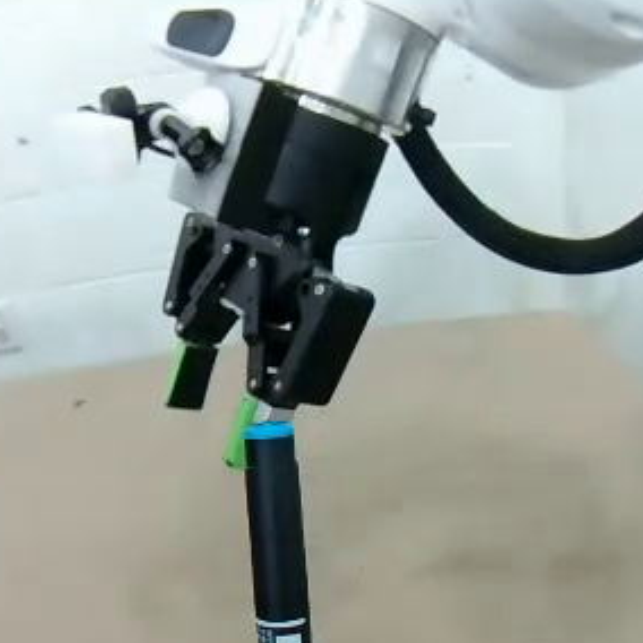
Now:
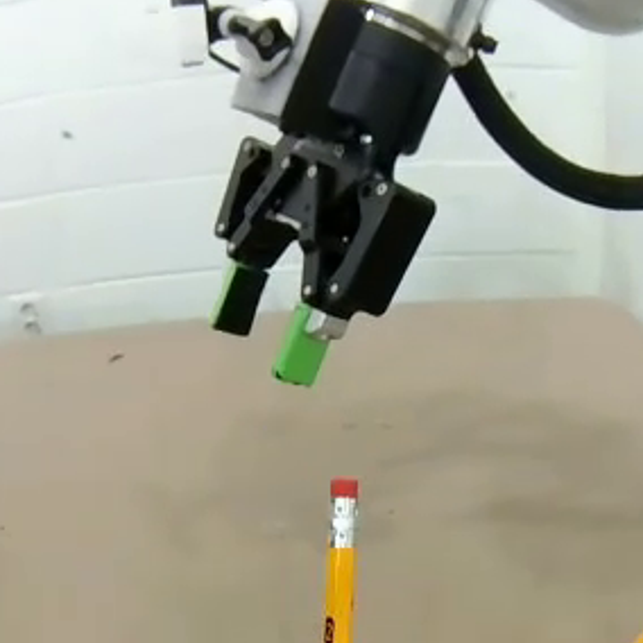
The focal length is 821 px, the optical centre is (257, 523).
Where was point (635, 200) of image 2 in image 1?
[584, 266]
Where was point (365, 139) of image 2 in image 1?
[303, 231]
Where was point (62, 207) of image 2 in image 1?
[23, 214]
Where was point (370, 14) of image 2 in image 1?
[302, 101]
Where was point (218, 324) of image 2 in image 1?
[171, 402]
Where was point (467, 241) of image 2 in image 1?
[430, 227]
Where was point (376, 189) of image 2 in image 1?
[314, 288]
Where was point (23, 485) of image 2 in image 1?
out of view
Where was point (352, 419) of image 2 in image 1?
[310, 465]
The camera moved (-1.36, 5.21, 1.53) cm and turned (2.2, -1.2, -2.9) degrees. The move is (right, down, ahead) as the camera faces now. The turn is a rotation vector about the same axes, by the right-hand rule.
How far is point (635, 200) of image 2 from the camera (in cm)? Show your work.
Match in image 1: (584, 266)
Lens distortion: too large to triangulate
Depth ≈ 34.9 cm
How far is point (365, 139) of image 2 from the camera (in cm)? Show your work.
Match in image 1: (303, 231)
Lens distortion: too large to triangulate
Depth ≈ 33.2 cm
